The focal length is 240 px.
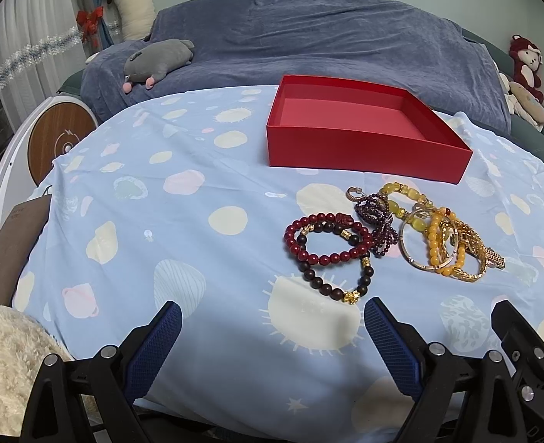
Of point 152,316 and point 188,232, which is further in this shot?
point 188,232

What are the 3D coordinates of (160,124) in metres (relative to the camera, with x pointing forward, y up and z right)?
(0.369, 0.176, -0.199)

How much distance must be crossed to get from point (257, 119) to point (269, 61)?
83.1cm

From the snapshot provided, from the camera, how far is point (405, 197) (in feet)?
0.714

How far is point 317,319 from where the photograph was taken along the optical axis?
0.139 metres

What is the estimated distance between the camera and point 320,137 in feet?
0.723

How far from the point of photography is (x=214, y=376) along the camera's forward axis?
115mm

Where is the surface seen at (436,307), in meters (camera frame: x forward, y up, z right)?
(0.135, -0.061, 0.121)

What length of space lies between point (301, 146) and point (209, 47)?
1352 mm

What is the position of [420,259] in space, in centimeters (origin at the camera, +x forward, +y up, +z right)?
(16.5, -2.9, 12.1)

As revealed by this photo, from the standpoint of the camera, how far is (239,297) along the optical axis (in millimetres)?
151

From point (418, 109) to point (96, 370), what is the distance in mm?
474

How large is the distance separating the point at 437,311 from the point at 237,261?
155mm

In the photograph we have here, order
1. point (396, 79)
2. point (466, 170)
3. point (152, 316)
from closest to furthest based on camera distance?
point (152, 316)
point (466, 170)
point (396, 79)

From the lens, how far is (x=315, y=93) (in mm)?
395

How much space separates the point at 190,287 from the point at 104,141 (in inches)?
16.18

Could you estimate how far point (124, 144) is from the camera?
0.342m

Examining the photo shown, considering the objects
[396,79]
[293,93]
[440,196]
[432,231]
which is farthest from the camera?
[396,79]

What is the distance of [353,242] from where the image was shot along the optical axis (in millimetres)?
178

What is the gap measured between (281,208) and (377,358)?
144mm

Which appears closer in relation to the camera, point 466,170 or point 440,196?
point 440,196

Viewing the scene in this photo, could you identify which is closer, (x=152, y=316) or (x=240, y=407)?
(x=240, y=407)

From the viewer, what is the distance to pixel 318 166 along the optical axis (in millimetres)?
247
